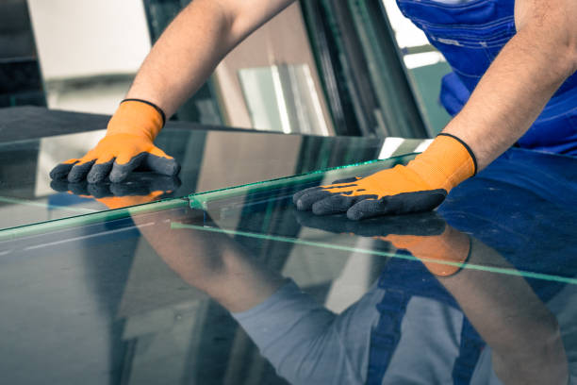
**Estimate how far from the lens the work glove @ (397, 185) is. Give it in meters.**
1.103 m

